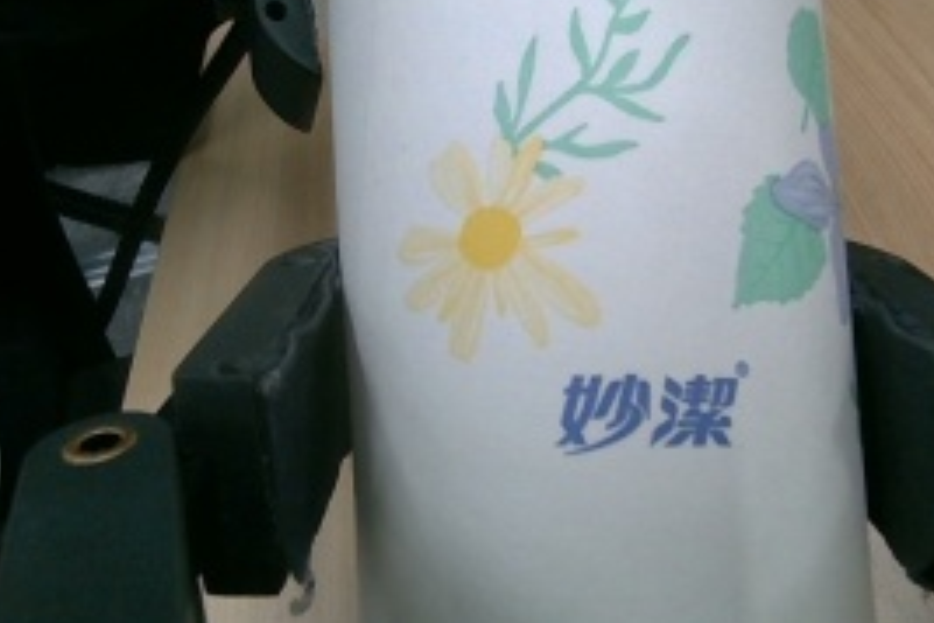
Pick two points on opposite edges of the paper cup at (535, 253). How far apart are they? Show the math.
Real span ~ 5.1 cm
Endpoints: (345, 266), (840, 234)
Apparent span = sqrt((840 - 345)**2 + (266 - 234)**2) = 496 px
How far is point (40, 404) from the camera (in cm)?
31.7
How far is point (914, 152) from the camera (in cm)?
29.1
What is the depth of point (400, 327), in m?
0.07
